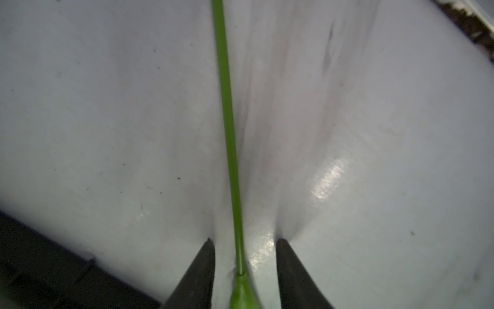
the long stem at (218,16) left/right from fingers: left: 0.01 m
